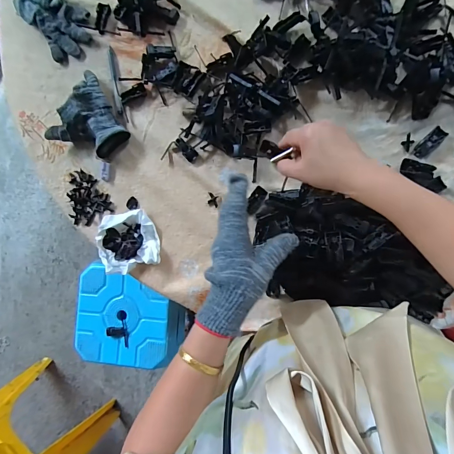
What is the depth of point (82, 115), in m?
0.53
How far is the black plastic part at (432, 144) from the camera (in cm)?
46.5
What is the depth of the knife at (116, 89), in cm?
55.3
